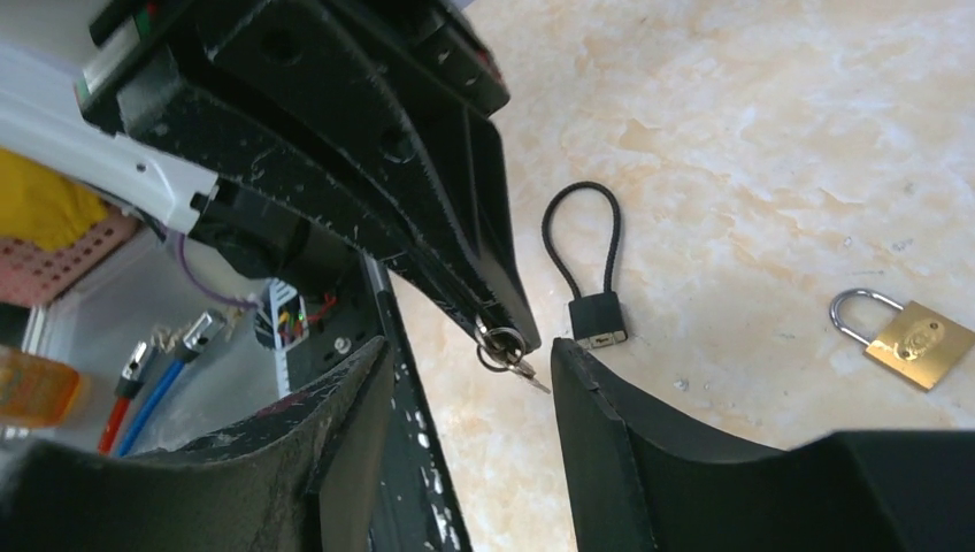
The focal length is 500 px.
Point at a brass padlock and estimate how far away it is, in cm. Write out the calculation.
Location: (922, 344)
Edges: (879, 363), (915, 302)
Apparent size = sqrt((915 - 879)^2 + (363 - 302)^2) = 71 px
True size ≈ 3.7 cm
Distance from the camera = focal length * true size / apparent size = 500 * 3.7 / 71 = 26.1 cm
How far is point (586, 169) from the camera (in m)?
0.404
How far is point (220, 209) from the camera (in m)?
0.348
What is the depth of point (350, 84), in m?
0.104
